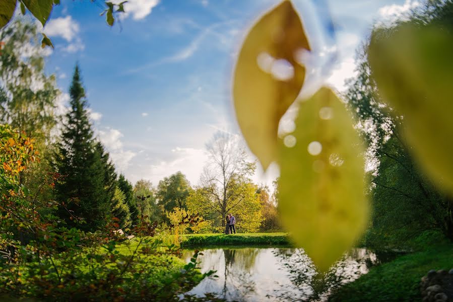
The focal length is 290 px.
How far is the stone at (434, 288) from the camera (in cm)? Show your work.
Edge pixels: (425, 289), (441, 289)
Real size ≈ 21.9 cm
Size in pixels = 441 - 425 = 16 px
Depth = focal length × real size / size in pixels = 290 × 21.9 / 16 = 396.9 cm
